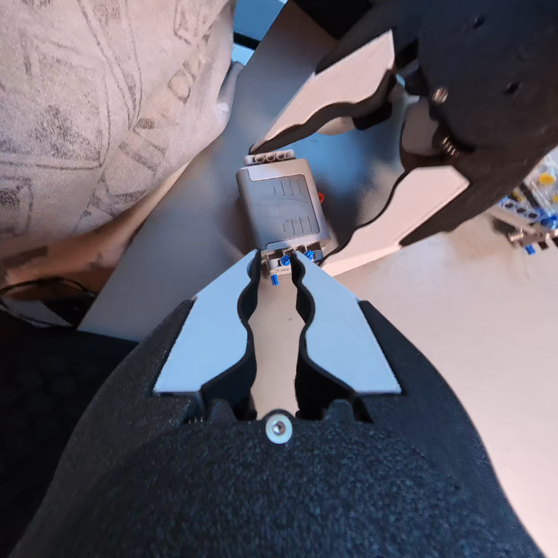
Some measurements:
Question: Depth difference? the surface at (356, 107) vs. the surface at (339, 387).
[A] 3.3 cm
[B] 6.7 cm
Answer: B

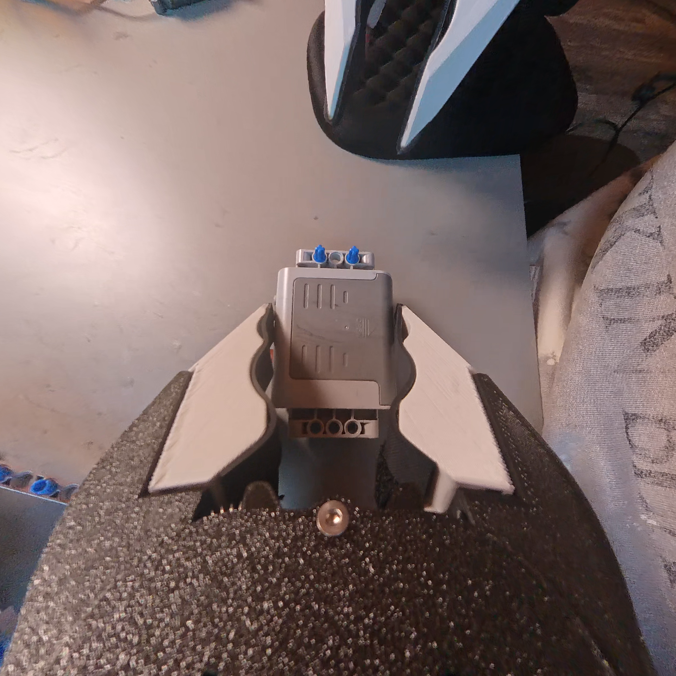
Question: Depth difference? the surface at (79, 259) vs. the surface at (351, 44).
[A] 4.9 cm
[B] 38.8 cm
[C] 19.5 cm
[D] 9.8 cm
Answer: A

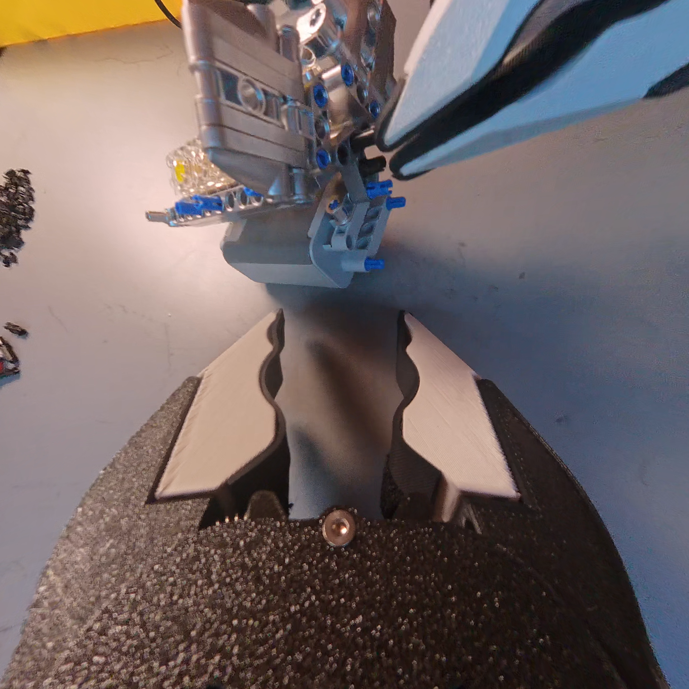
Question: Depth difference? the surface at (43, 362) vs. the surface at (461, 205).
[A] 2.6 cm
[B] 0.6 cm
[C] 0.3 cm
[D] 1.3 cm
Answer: A

